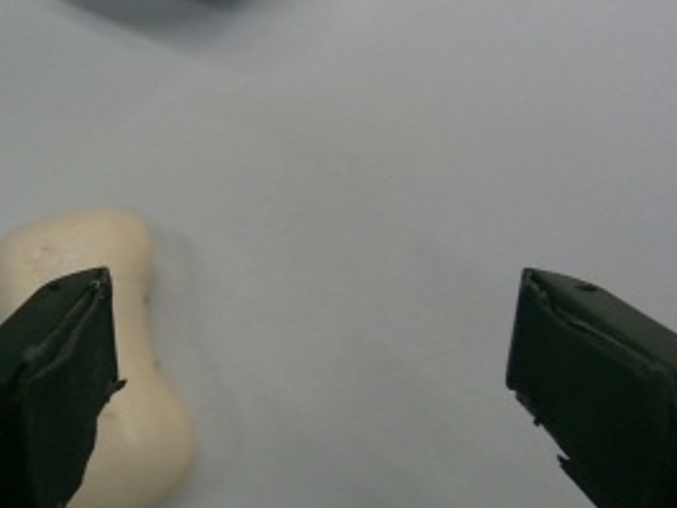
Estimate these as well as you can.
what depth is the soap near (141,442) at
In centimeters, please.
That's 13.0 cm.
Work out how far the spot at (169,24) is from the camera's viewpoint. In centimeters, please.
Somewhere near 24.4 cm.
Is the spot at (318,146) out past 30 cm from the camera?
No
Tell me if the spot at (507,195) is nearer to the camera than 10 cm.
No
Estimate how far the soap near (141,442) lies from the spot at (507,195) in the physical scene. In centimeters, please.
15.2 cm or so.
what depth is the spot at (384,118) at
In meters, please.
About 0.226 m.
